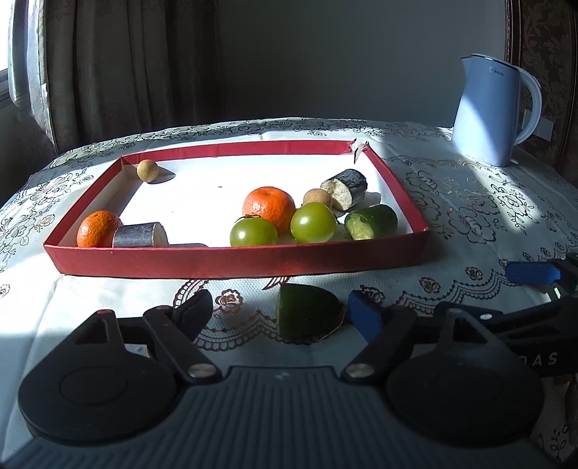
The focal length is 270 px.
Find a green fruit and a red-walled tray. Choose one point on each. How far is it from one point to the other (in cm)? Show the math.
Green fruit: pixel (314, 223), depth ~ 20.1 cm
Red-walled tray: pixel (400, 249), depth ~ 18.4 cm
Offset in the image plane ~ 6.6 cm
Depth offset = 20.1 - 18.4 = 1.7 cm
Distance = sqrt(offset in the image plane**2 + depth offset**2) = sqrt(6.6**2 + 1.7**2) = 6.8 cm
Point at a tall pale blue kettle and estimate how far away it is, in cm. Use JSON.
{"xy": [486, 131], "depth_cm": 40.4}
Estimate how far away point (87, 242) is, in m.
0.163
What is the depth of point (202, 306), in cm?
12.3
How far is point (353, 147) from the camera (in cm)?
32.8
